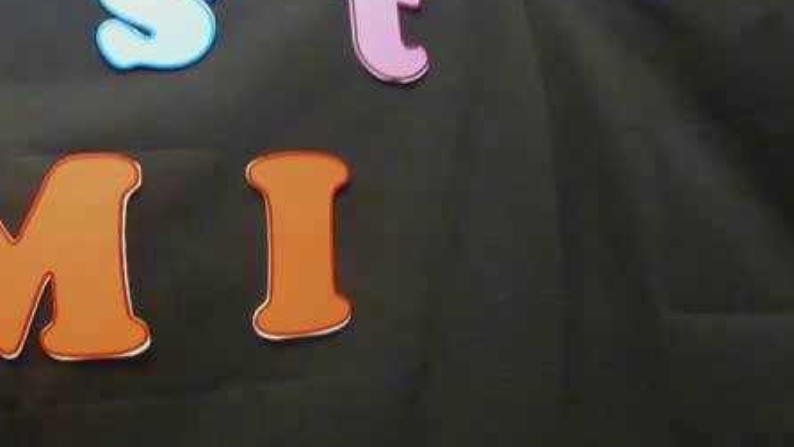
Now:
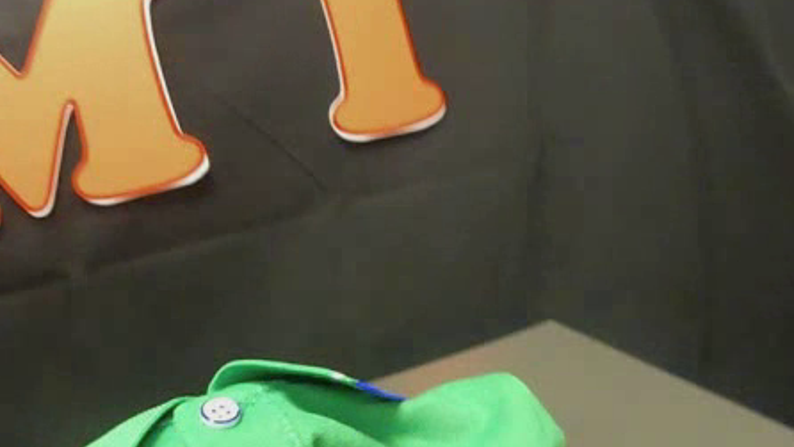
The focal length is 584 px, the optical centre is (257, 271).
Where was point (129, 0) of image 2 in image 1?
[111, 195]
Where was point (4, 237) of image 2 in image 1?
out of view
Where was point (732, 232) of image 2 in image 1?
[588, 424]
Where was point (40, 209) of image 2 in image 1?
[9, 353]
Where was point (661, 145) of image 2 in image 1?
[533, 350]
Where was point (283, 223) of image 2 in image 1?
[197, 393]
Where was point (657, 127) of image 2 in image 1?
[533, 335]
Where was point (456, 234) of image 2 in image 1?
[334, 415]
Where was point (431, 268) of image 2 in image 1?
[309, 439]
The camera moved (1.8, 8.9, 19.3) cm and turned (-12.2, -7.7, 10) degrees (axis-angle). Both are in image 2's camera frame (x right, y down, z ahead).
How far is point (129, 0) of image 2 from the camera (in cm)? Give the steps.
Same point in image 1: (111, 195)
Lens distortion: too large to triangulate
Depth by eye: about 61.4 cm
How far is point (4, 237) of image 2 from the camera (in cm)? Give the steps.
Same point in image 1: out of view, so can't triangulate
Depth by eye: about 62.1 cm
